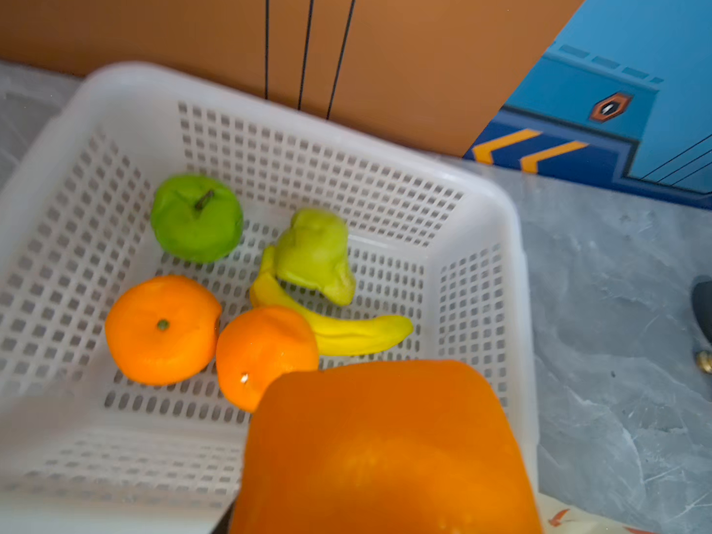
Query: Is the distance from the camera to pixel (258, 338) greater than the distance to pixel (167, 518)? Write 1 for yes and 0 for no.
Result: 1
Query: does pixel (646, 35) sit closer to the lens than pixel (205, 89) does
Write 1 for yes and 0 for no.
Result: 0
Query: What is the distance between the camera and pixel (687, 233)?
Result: ~52.2 centimetres
